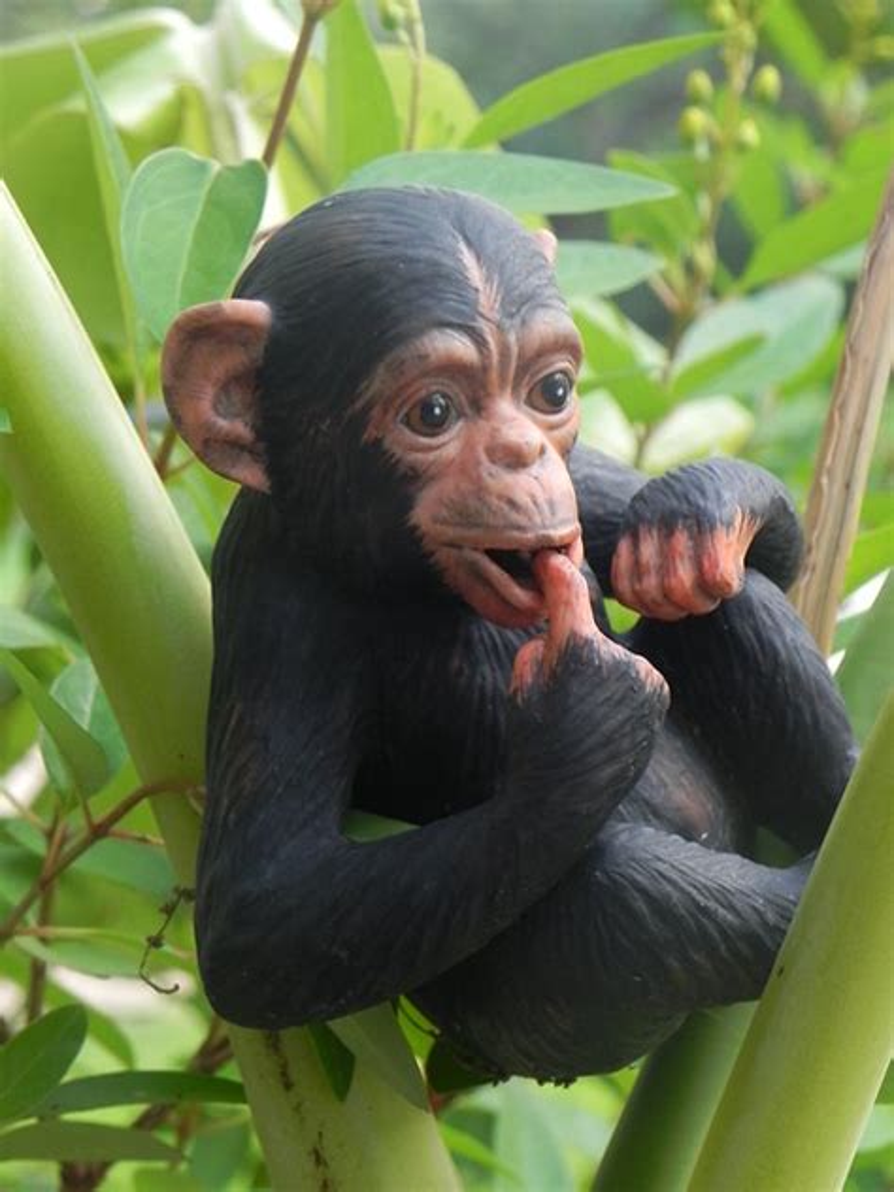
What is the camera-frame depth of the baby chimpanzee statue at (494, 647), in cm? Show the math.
Edge pixels: (494, 204), (494, 1079)
Physical size parallel to the image plane ≈ 17.4 cm
Size in the image = 1079 − 204 = 875 px
Focal length ≈ 7730 px
Depth = focal length × physical size / size in the image = 7730 × 17.4 / 875 = 153.7 cm
